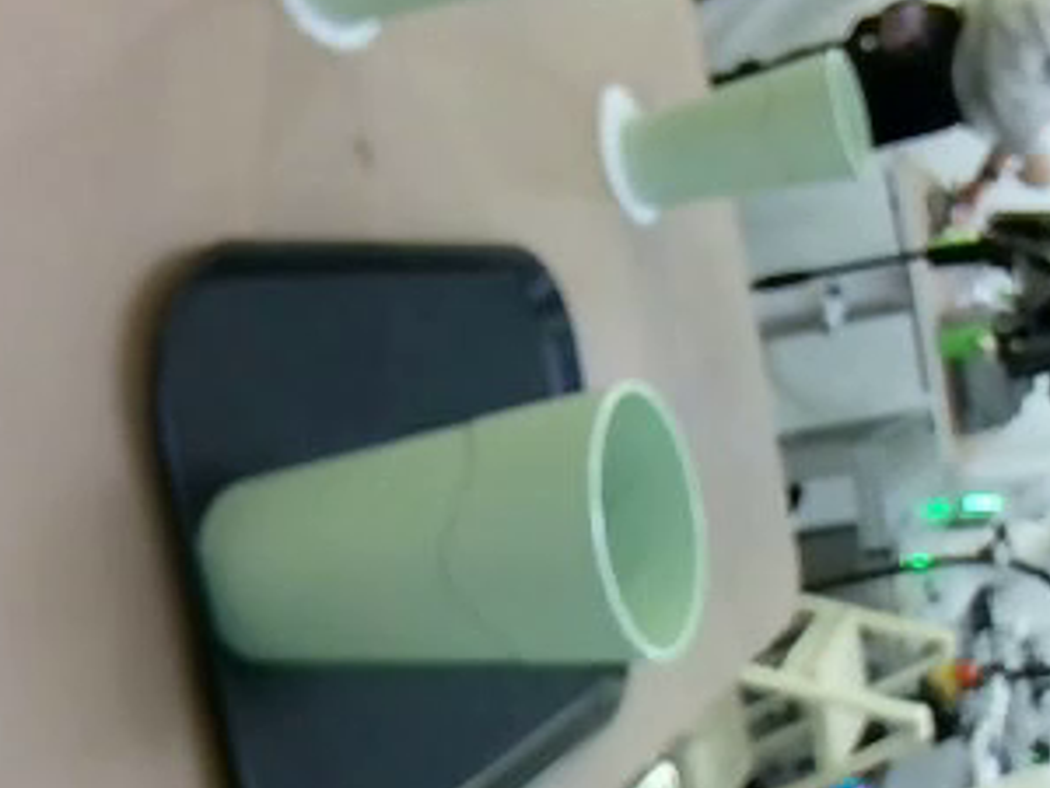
Quick check: width of the cup at (537, 530)? Report lengths in centimetres.
7.2 cm

Given the cup at (537, 530) and the black tray, return the one farther from the camera.
the black tray

How long would the cup at (537, 530) be if I held it up to a ruler? Report lengths in centimetres.
17.2 cm

Estimate the distance that separates the cup at (537, 530) and the black tray at (302, 355). Report lengths in centimetres.
18.4 cm

